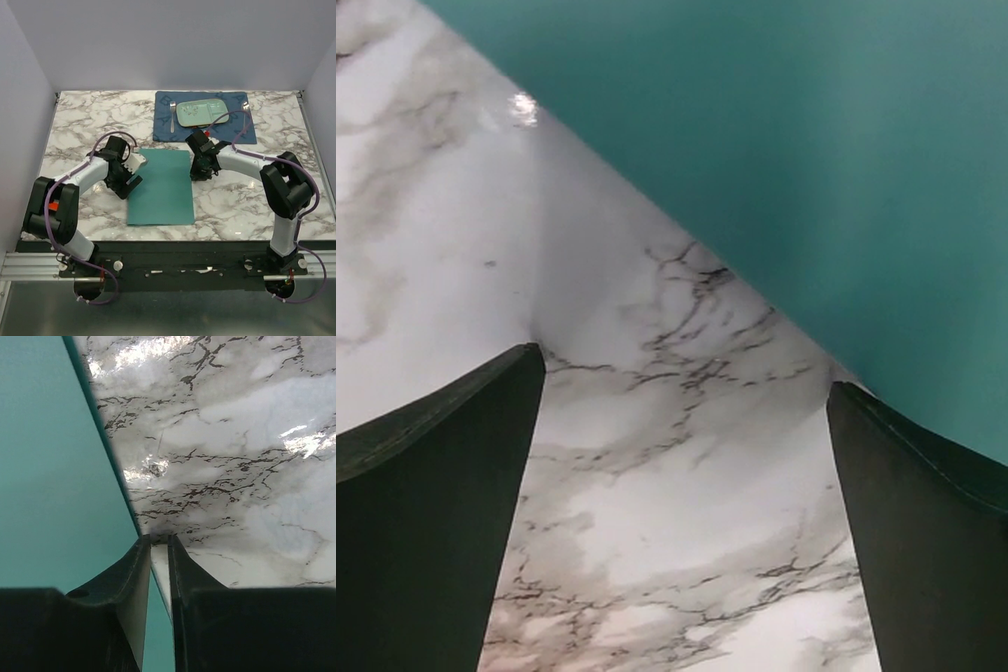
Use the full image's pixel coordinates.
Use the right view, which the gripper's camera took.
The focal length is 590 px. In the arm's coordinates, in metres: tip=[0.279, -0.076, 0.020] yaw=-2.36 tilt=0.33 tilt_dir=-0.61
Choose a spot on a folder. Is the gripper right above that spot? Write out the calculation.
Folder: pixel (937, 151)
Where the gripper would land: (680, 378)
Gap right in the picture ≈ 0.055 m
Gap up in the picture ≈ 0.061 m
Picture right, in the arm's axes = (cos(yaw), sin(yaw)) = (cos(-2.36), sin(-2.36)) = (-0.710, -0.704)
Picture up, in the arm's axes = (-sin(yaw), cos(yaw)) = (0.704, -0.710)
Move = gap right × picture right + gap up × picture up = 0.055 × (-0.710, -0.704) + 0.061 × (0.704, -0.710) = (0.004, -0.082) m
Goal = tip + move = (0.279, -0.076) + (0.004, -0.082) = (0.283, -0.158) m
Length of the move = √(0.004² + (-0.082)²) = 0.082 m
Lined up (within 0.02 m)? 0.082 ≥ 0.02, so no
